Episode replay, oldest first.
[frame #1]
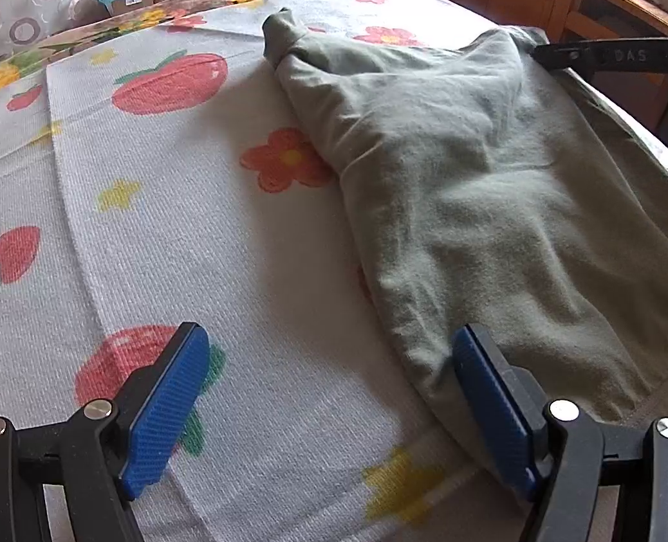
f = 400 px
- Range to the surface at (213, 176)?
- The distance between the camera and the surface at (213, 176) comes out to 169 millimeters.
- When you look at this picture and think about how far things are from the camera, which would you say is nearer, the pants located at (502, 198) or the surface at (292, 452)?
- Of the two, the pants located at (502, 198) and the surface at (292, 452), the one nearest the camera is the surface at (292, 452).
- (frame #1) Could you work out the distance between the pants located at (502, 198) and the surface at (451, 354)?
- The 3D distance between the pants located at (502, 198) and the surface at (451, 354) comes to 73 millimeters.
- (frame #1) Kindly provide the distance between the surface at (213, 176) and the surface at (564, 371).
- Going straight from the surface at (213, 176) to the surface at (564, 371) covers 162 millimeters.
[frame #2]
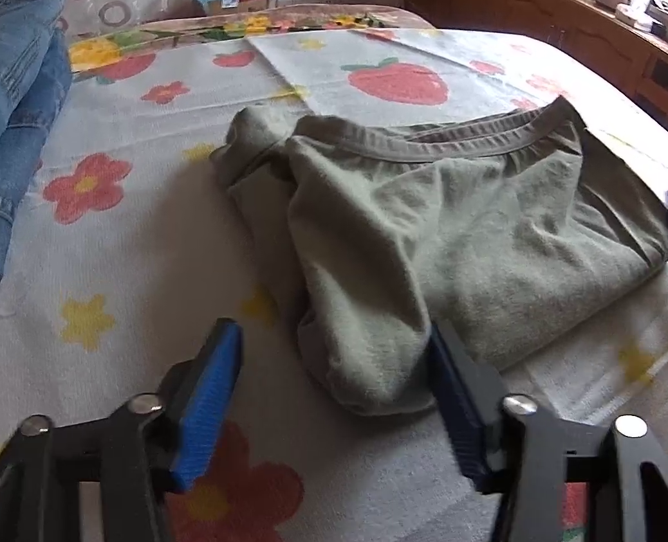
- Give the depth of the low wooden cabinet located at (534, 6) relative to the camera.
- From the viewpoint of this photo, the low wooden cabinet located at (534, 6) is 1190 millimeters away.
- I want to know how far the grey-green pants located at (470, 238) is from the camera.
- The grey-green pants located at (470, 238) appear at a camera distance of 140 millimeters.
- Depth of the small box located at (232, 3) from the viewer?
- The photo places the small box located at (232, 3) at a depth of 1435 millimeters.
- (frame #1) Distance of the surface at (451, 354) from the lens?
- The range from the camera to the surface at (451, 354) is 120 millimeters.
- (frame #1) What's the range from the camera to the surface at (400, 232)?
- The surface at (400, 232) has a depth from the camera of 137 millimeters.
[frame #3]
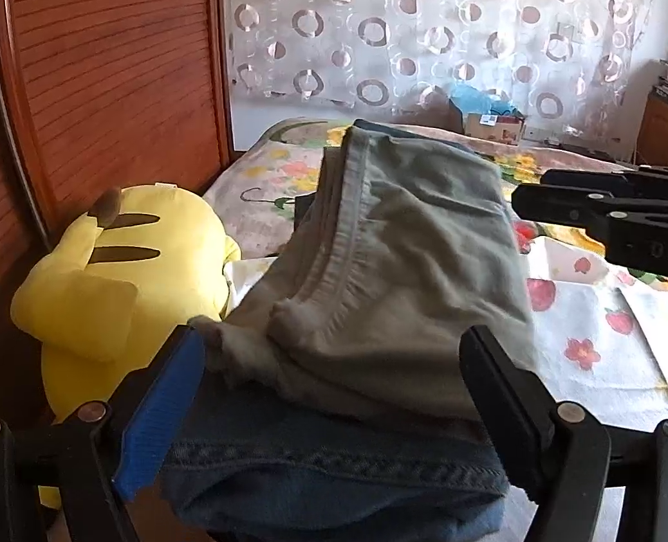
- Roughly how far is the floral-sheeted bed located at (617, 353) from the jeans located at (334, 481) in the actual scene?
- The jeans located at (334, 481) lie at a distance from the floral-sheeted bed located at (617, 353) of about 275 millimeters.
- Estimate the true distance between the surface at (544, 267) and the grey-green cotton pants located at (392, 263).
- The segment joining the surface at (544, 267) and the grey-green cotton pants located at (392, 263) has a length of 592 millimeters.
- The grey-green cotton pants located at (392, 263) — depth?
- The distance between the camera and the grey-green cotton pants located at (392, 263) comes out to 191 millimeters.
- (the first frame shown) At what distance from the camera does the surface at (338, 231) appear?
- The camera is separated from the surface at (338, 231) by 155 millimeters.
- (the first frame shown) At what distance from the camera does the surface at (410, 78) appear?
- The surface at (410, 78) appears at a camera distance of 177 millimeters.
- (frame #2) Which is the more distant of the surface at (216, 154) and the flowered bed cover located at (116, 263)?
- Between the surface at (216, 154) and the flowered bed cover located at (116, 263), the object deeper in the scene is the surface at (216, 154).
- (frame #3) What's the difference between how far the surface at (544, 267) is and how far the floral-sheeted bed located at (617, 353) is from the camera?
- The offset in depth of the surface at (544, 267) relative to the floral-sheeted bed located at (617, 353) is 391 millimeters.
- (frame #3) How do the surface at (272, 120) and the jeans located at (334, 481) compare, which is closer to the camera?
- Of the surface at (272, 120) and the jeans located at (334, 481), the one in front from the camera's view is the jeans located at (334, 481).
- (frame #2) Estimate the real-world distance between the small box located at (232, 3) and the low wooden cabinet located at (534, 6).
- Measured point to point, the small box located at (232, 3) and the low wooden cabinet located at (534, 6) are 1309 millimeters apart.
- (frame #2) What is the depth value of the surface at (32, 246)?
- In camera coordinates, the surface at (32, 246) has a depth of 151 millimeters.
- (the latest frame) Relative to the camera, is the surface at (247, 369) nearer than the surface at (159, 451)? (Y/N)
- N
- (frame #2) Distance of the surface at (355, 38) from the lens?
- From the lens, the surface at (355, 38) is about 323 millimeters away.
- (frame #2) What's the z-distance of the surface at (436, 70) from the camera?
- The surface at (436, 70) sits 292 millimeters from the camera.
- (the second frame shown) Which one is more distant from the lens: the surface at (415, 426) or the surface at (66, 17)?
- Ranking the surface at (415, 426) and the surface at (66, 17) by depth, the farther comes out as the surface at (66, 17).
